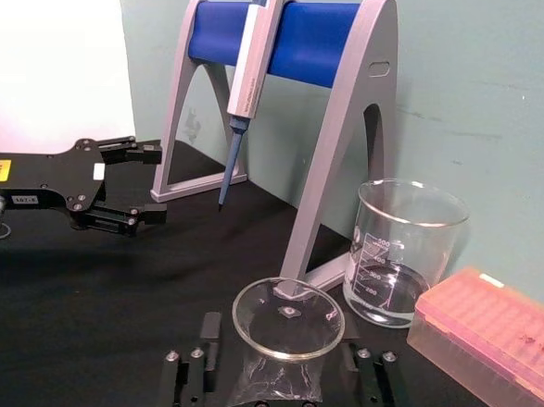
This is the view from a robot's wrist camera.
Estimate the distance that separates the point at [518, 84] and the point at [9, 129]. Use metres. 1.012 m
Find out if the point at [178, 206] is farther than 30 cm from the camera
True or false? True
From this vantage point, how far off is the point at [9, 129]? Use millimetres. 863 mm
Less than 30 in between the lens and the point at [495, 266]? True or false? True
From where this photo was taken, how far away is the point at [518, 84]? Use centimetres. 30.0 cm
